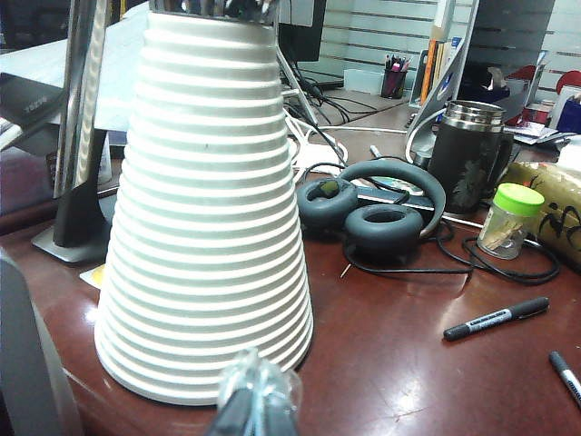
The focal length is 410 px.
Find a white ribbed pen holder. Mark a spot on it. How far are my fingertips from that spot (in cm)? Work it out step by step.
Where the fingertips would meet: pixel (257, 384), depth ≈ 9.5 cm
White ribbed pen holder: pixel (206, 283), depth ≈ 24.4 cm
Forward = object depth - fingertip depth = 24.4 - 9.5 = 14.9 cm
Right of the fingertips ≈ -4.5 cm
Down from the fingertips ≈ 0.0 cm
Total distance = √(forward² + right² + down²) = √(14.9² + (-4.5)² + 0.0²) = 15.6 cm
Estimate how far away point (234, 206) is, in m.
0.241
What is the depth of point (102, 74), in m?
0.346
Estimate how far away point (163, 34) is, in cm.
21.7
